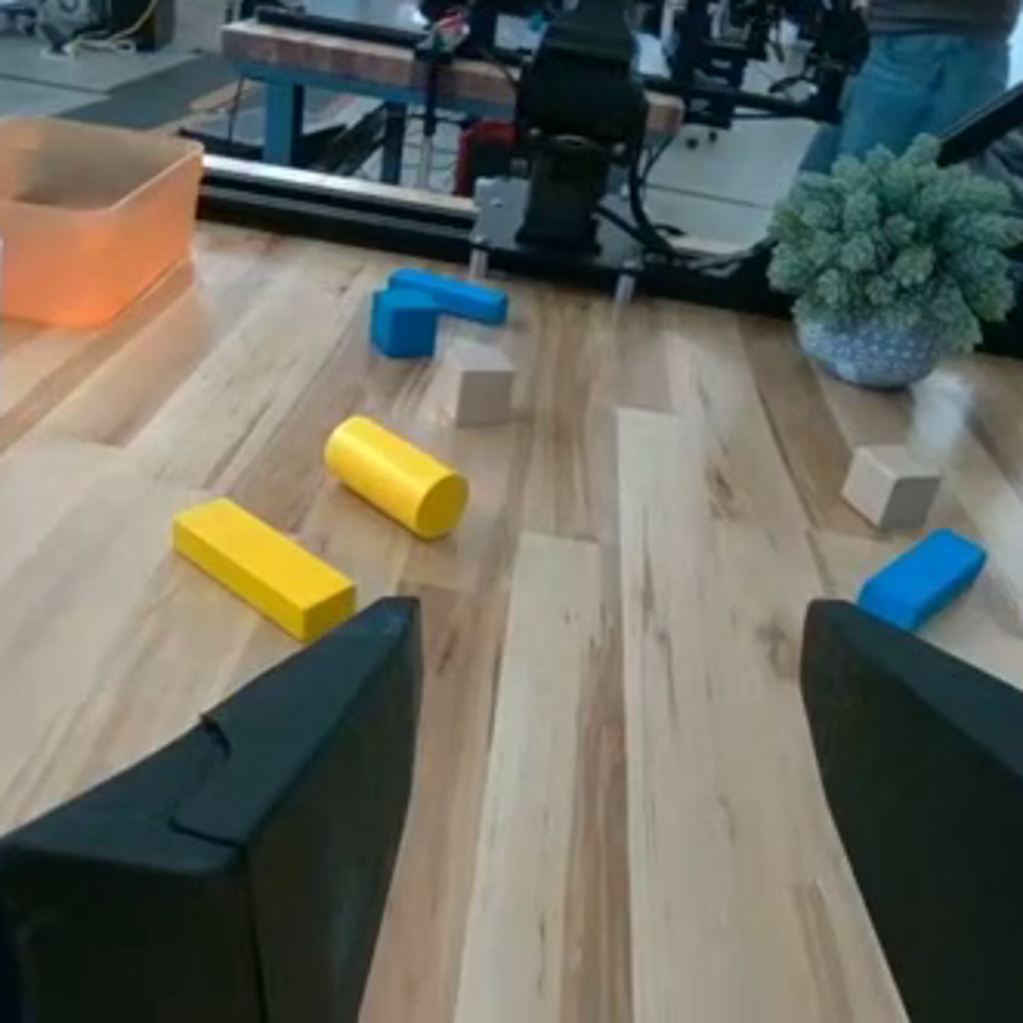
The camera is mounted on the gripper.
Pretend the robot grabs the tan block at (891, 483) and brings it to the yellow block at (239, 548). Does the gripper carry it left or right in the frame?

Left

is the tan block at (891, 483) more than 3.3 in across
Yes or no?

No

